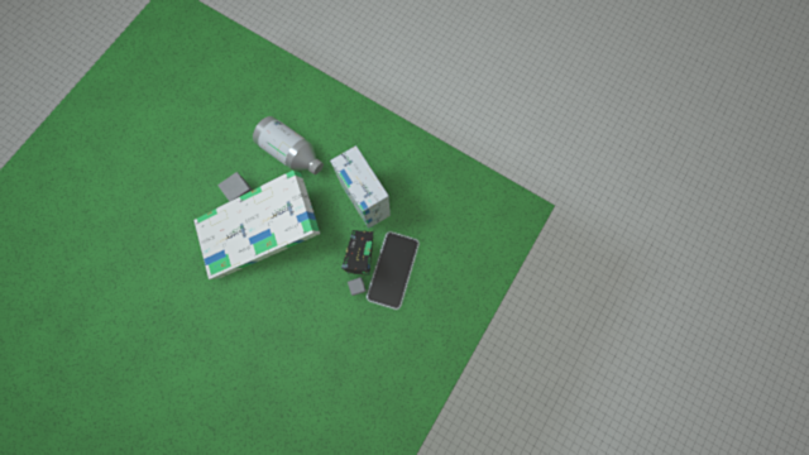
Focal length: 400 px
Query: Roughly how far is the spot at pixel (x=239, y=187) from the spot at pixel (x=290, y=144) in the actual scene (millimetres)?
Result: 135
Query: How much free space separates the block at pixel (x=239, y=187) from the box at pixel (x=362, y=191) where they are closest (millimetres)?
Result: 182
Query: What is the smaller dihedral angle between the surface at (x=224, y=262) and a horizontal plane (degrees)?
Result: 20
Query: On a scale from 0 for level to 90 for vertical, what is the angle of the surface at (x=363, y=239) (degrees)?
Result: 46
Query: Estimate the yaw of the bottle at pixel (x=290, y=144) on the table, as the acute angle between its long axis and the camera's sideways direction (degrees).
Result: 36
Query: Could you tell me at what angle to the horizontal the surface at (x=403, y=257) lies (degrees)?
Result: 0
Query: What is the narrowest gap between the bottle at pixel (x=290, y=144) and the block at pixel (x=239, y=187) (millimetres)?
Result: 72
